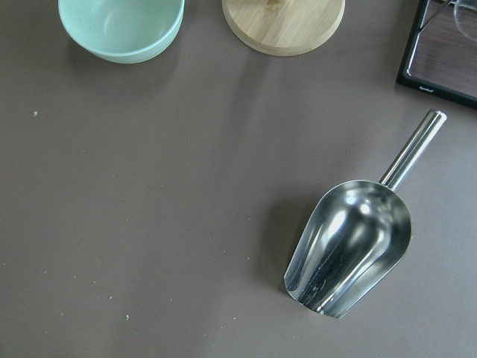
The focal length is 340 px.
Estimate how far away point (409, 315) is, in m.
0.37
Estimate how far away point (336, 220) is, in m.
0.36
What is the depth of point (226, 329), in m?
0.36
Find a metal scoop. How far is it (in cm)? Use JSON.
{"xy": [355, 238], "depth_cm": 36.5}
